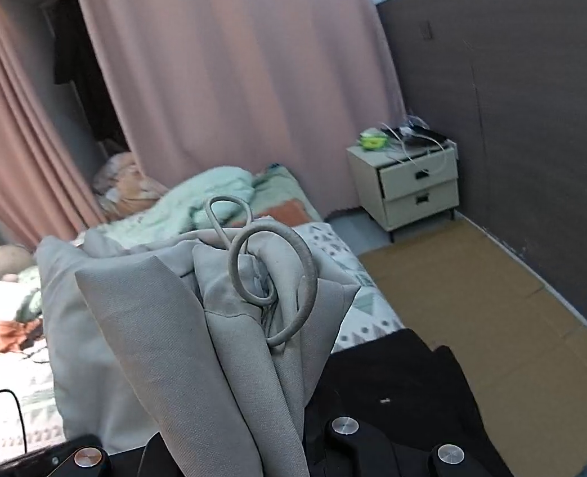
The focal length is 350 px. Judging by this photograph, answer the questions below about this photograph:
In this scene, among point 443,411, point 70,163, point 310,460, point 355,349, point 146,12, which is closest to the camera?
point 310,460

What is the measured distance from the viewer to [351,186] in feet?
6.222

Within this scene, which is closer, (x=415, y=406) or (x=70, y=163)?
(x=415, y=406)

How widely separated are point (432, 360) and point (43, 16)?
3.146 meters

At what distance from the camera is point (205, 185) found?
1495 millimetres

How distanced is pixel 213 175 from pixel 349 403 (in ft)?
4.297

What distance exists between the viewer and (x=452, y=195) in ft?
5.054

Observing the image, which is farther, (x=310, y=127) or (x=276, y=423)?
(x=310, y=127)

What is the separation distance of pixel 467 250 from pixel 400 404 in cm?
119.7

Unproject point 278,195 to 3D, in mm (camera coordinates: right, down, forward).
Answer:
(-63, -182, 1466)

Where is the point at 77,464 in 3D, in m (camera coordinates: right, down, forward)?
(-0.047, 0.049, 0.053)

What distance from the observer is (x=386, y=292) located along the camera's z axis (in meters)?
1.378

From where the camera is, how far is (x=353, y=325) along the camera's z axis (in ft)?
2.284

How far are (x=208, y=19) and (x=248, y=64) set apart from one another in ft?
1.053

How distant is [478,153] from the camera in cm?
133.0

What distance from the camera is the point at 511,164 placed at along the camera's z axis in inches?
44.54

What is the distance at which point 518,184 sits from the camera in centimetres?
113.0

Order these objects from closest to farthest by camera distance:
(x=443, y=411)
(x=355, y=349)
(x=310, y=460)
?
(x=310, y=460)
(x=443, y=411)
(x=355, y=349)

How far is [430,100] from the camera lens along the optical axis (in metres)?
1.545

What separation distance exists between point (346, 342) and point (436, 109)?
4.426ft

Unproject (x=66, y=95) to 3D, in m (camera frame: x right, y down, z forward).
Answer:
(-1.492, -1.017, 1.838)

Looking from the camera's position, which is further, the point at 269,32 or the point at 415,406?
the point at 269,32

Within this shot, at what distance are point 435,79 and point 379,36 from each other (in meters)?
0.418
